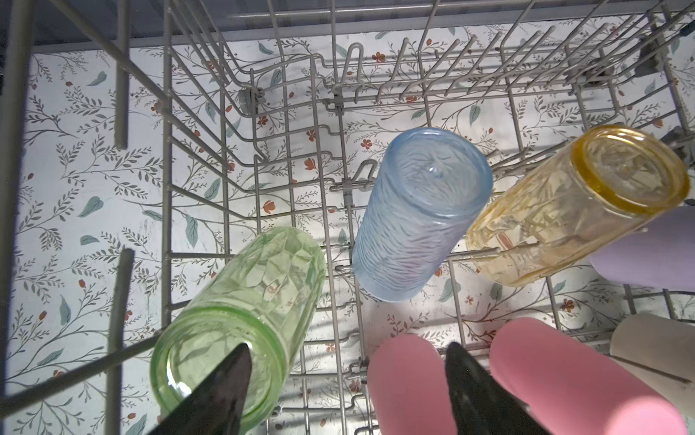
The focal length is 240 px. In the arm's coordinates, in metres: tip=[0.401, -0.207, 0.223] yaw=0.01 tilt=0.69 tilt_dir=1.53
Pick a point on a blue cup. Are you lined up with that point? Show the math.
Blue cup: pixel (417, 222)
Going straight down, the gripper lands at: (340, 300)
Error right in the image: about 0.041 m
Error up in the image: about 0.056 m
Image right, in the arm's axes = (cos(yaw), sin(yaw)) = (cos(0.01), sin(0.01)) = (1.000, 0.010)
Image up, in the arm's axes = (-sin(yaw), cos(yaw)) = (-0.010, 1.000)
Move = error right * image right + error up * image up = 0.041 * (1.000, 0.010) + 0.056 * (-0.010, 1.000) = (0.040, 0.056) m
Goal = tip + move = (0.401, -0.207) + (0.040, 0.056) = (0.441, -0.151) m
Length of the move = sqrt(0.040^2 + 0.056^2) = 0.069 m
Lined up (within 0.02 m)? 0.069 >= 0.02, so no
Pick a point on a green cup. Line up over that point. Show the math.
Green cup: pixel (244, 319)
Going straight down, the gripper lands at: (340, 300)
Error right in the image: about -0.048 m
Error up in the image: about 0.009 m (as if seen from straight overhead; perspective puts the point's pixel below the landing spot)
Image right, in the arm's axes = (cos(yaw), sin(yaw)) = (cos(0.01), sin(0.01)) = (1.000, 0.010)
Image up, in the arm's axes = (-sin(yaw), cos(yaw)) = (-0.010, 1.000)
Move = error right * image right + error up * image up = -0.048 * (1.000, 0.010) + 0.009 * (-0.010, 1.000) = (-0.048, 0.009) m
Goal = tip + move = (0.401, -0.207) + (-0.048, 0.009) = (0.353, -0.198) m
Length of the move = sqrt((-0.048)^2 + 0.009^2) = 0.049 m
Lined up before the move (within 0.02 m)? 0.049 >= 0.02, so no
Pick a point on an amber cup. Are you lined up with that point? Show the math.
Amber cup: pixel (575, 203)
Going straight down, the gripper lands at: (340, 300)
Error right in the image: about 0.150 m
Error up in the image: about 0.071 m
Image right, in the arm's axes = (cos(yaw), sin(yaw)) = (cos(0.01), sin(0.01)) = (1.000, 0.010)
Image up, in the arm's axes = (-sin(yaw), cos(yaw)) = (-0.010, 1.000)
Move = error right * image right + error up * image up = 0.150 * (1.000, 0.010) + 0.071 * (-0.010, 1.000) = (0.149, 0.072) m
Goal = tip + move = (0.401, -0.207) + (0.149, 0.072) = (0.550, -0.135) m
Length of the move = sqrt(0.149^2 + 0.072^2) = 0.165 m
Lined up (within 0.02 m)? 0.165 >= 0.02, so no
